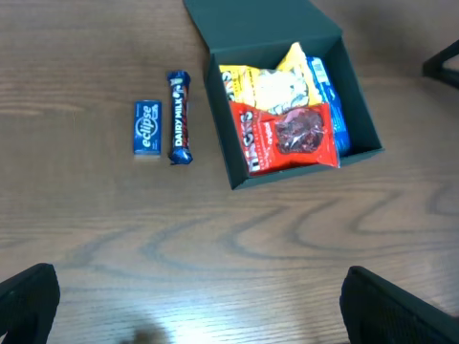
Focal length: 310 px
<question>If I stand where the camera is, which way do I move my hand to go from the yellow packet at pixel (294,63) to the blue packet at pixel (147,118), right or left?</question>
<answer>left</answer>
<question>In top-left-origin pixel coordinates, would checking whether the y of the yellow packet at pixel (294,63) is below the y of the blue packet at pixel (147,118) numerically return true?</question>
<answer>yes</answer>
<question>If this photo were printed as a transparency, would the blue packet at pixel (147,118) appear on the right or left when viewed face-down?</question>
<answer>right</answer>
<question>With scissors working down from the picture's top, which of the blue packet at pixel (147,118) or the yellow packet at pixel (294,63) do they reach first?</question>
<answer>the yellow packet</answer>
